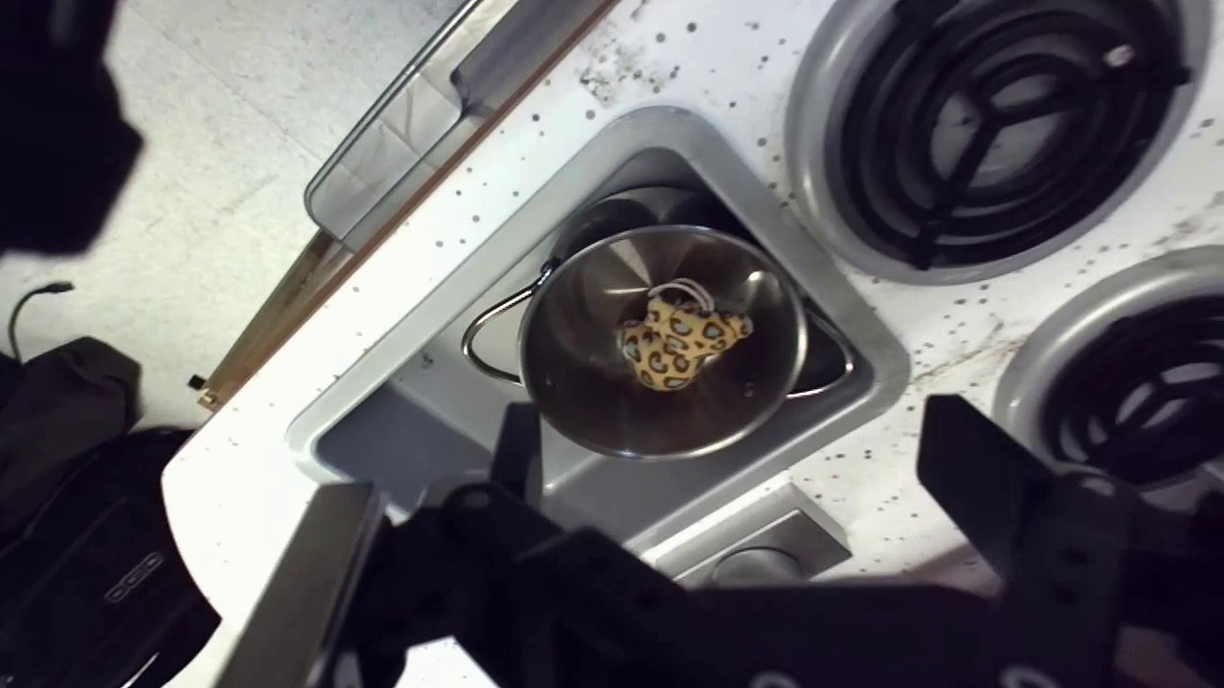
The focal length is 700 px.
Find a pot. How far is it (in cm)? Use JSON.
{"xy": [659, 421], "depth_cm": 33.8}
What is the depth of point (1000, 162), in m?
0.246
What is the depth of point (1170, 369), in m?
0.293
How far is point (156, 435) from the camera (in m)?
1.002
